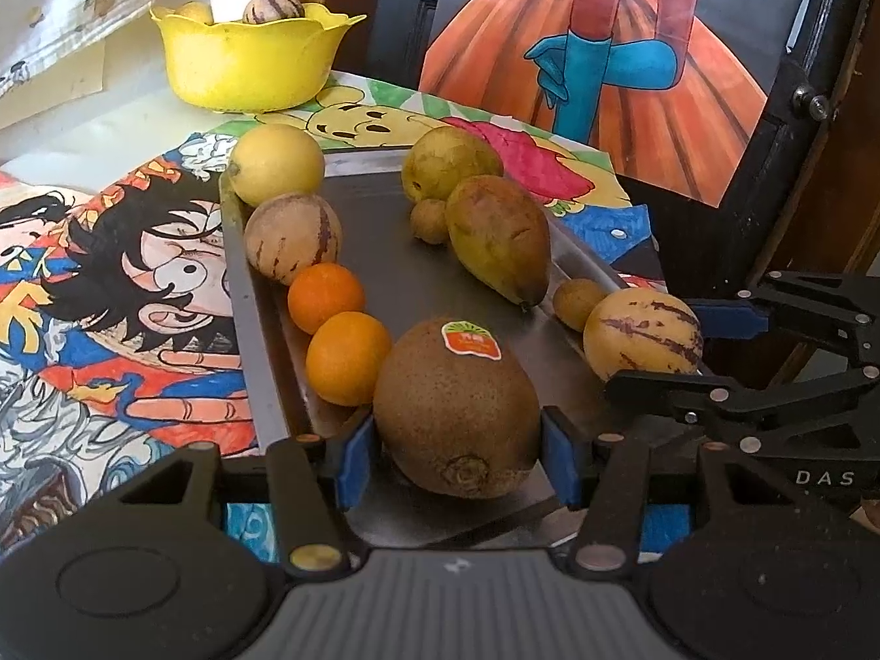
[request] Is the horizontal gap from the orange skirt to the left edge bigger than half the image width?
1) yes
2) no
[reply] 1
[request] Would an on-camera flash light the kiwi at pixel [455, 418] less strongly than the orange skirt?
1) no
2) yes
[reply] 1
[request] If x increases rightward in the image, is the image x of the orange skirt minus the image x of the kiwi negative or positive?
1) negative
2) positive
[reply] 2
[request] If a level laser beam moves downward across the image from its top, which of the kiwi or the lemon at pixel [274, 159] does it cross first?
1) the kiwi
2) the lemon
[reply] 2
[request] If this photo were mirrored by mistake, on which side of the lemon would the kiwi appear, left or right?
1) left
2) right
[reply] 1
[request] To get the lemon out of the picture by the longest sideways route, do I slide it right or left?
1) left
2) right
[reply] 2
